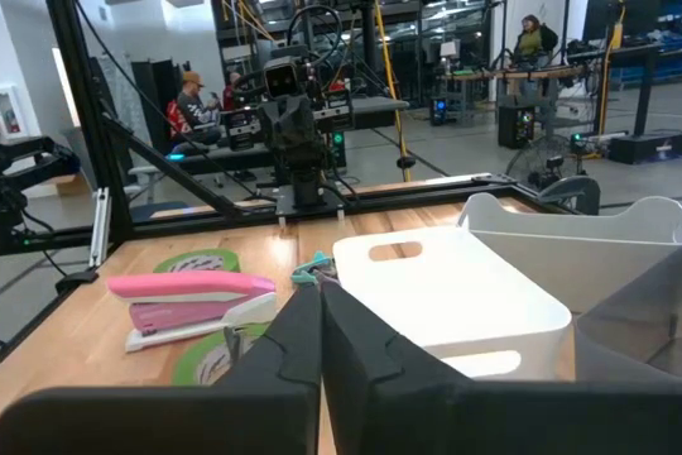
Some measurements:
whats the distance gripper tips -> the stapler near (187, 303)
About 34.0 cm.
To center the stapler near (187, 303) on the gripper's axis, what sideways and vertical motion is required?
10.9 cm to the left, 16.6 cm down.
